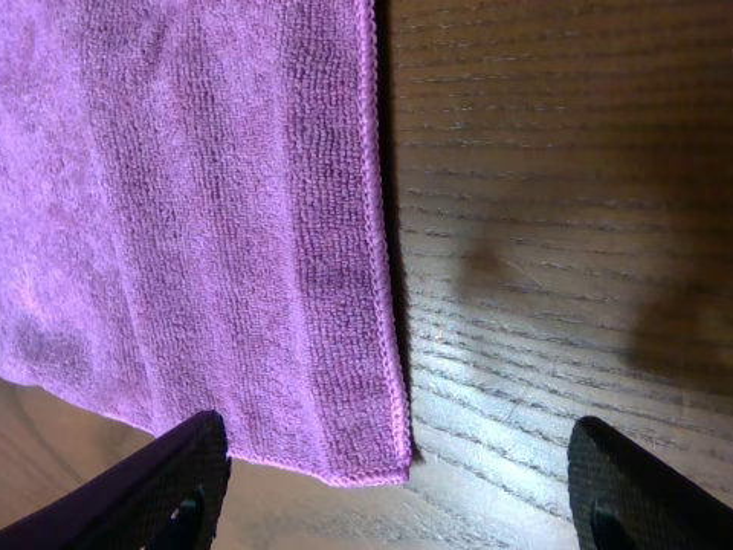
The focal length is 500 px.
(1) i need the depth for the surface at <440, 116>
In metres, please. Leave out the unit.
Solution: 0.115
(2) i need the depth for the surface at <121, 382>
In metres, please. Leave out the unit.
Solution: 0.214
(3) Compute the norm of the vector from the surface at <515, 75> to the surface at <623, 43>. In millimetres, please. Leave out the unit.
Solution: 22
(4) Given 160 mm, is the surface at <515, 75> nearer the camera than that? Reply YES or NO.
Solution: YES.
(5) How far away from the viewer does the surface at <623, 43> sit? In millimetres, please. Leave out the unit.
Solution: 91
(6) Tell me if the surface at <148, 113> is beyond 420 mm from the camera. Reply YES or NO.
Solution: NO.
